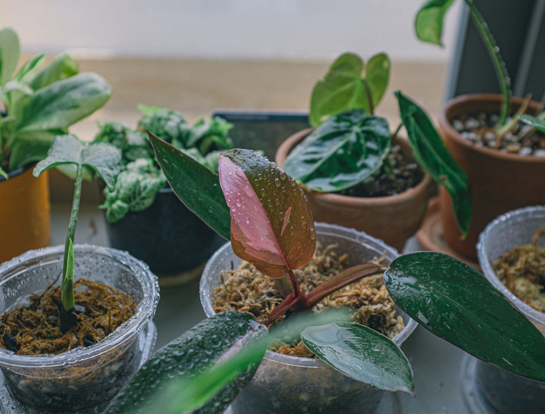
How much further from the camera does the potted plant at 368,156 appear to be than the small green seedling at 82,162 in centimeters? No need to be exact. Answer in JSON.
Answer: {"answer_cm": 11}
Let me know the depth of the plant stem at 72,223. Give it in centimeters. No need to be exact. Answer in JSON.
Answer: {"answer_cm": 42}
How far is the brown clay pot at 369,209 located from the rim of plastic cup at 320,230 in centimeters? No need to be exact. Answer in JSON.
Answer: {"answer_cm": 4}
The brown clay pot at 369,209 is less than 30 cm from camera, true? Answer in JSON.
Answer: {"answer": false}
